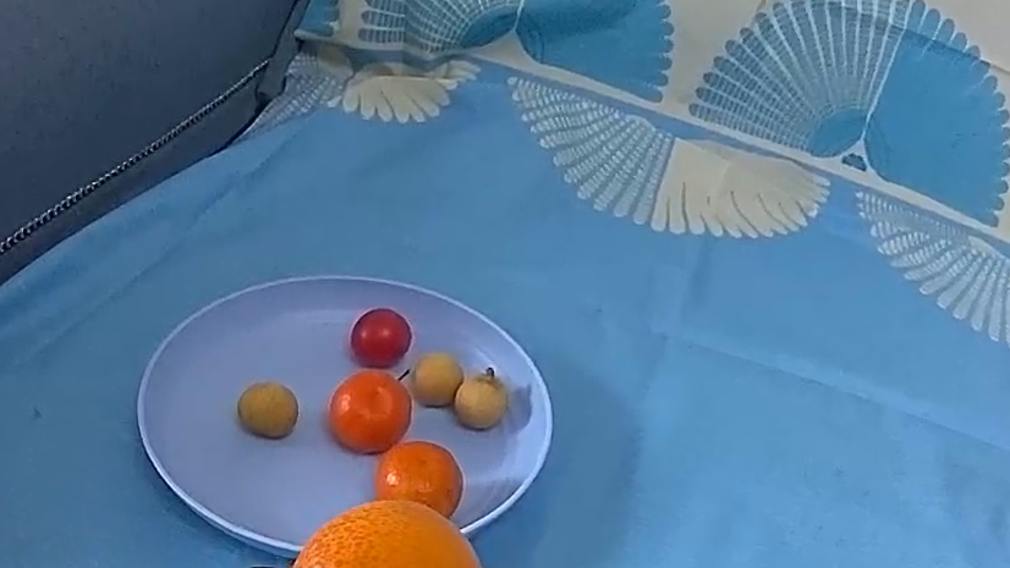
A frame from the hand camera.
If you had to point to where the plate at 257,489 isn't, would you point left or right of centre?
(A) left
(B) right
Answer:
B
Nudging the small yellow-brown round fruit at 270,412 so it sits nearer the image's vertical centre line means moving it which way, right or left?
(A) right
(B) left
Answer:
A
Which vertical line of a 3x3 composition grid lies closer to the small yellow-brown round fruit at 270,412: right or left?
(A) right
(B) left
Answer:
B
